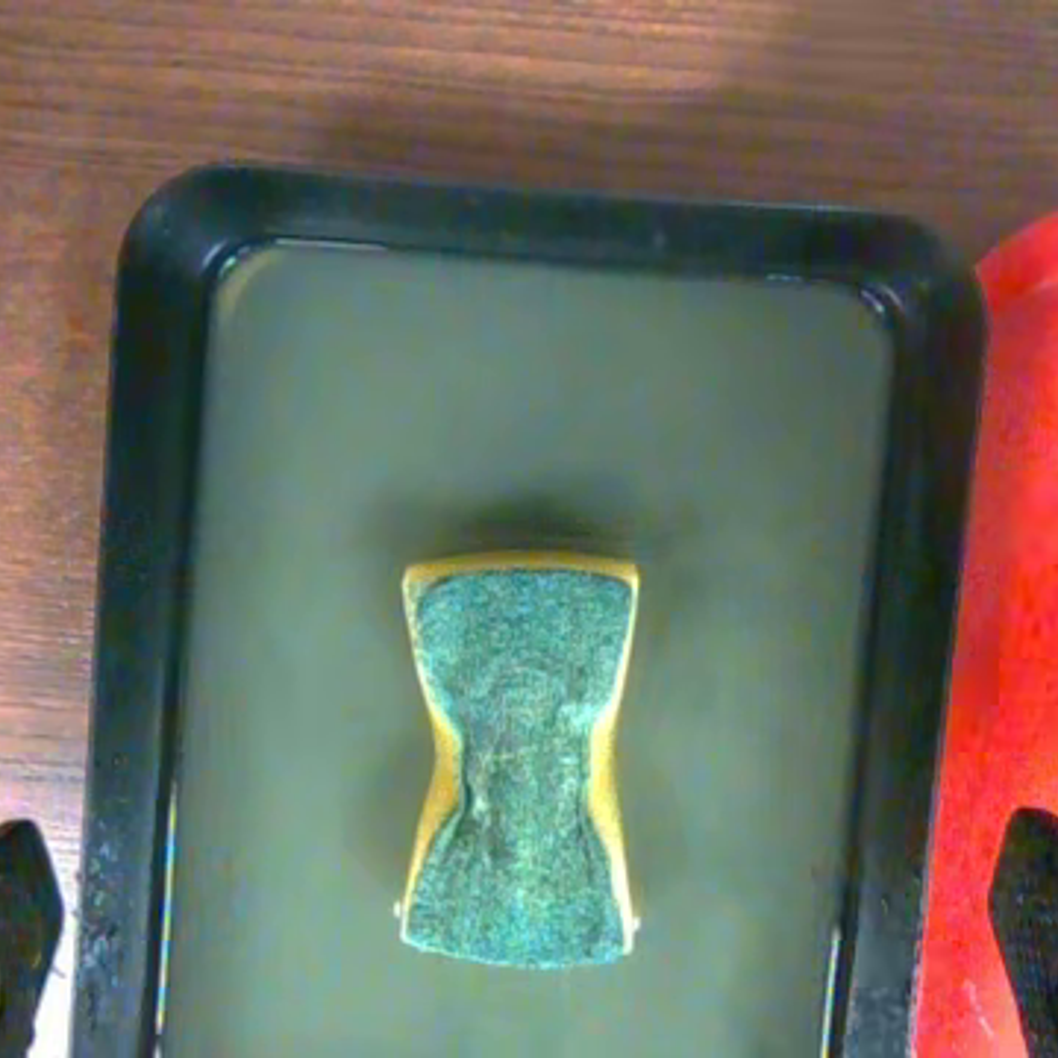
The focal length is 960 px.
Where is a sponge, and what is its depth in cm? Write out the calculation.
Position in the image: (518, 615)
Edge pixels: (516, 965), (520, 553)
Size in the image = sqrt((520 - 516)**2 + (965 - 553)**2) = 412 px
Real size ~ 9.6 cm
Distance = focal length * real size / size in the image = 960 * 9.6 / 412 = 22.4 cm
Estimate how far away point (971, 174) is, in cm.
24.2
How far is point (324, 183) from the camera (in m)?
0.213
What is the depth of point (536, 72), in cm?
24.7
